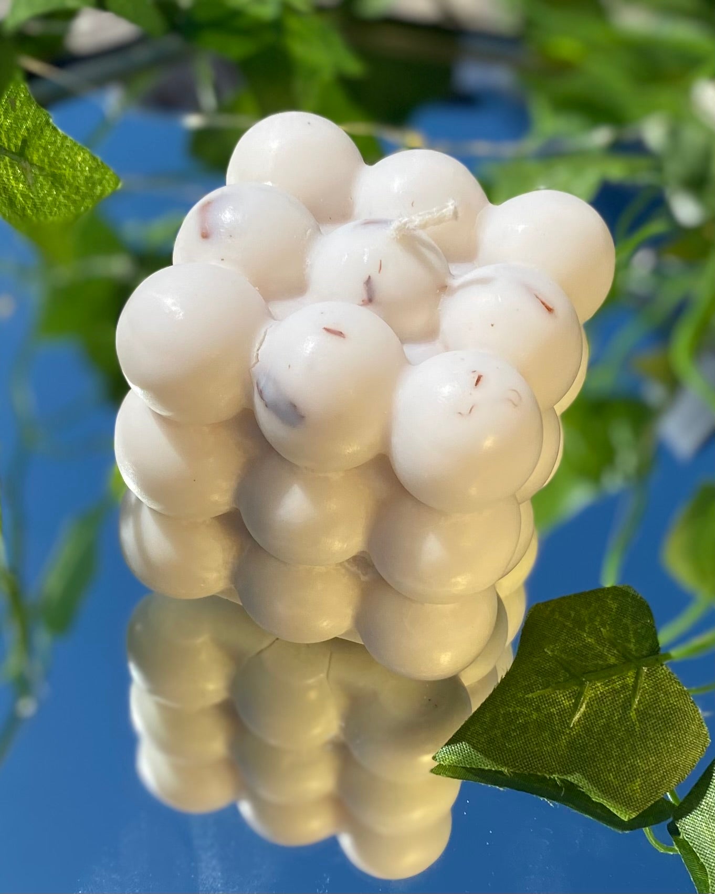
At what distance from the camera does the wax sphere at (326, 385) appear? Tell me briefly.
Looks like 23.2 centimetres.
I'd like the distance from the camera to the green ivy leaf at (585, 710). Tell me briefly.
Estimated at 25.3 centimetres.
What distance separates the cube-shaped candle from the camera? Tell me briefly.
Approximately 23.3 centimetres.
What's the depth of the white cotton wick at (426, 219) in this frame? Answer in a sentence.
The white cotton wick at (426, 219) sits about 25.0 centimetres away.
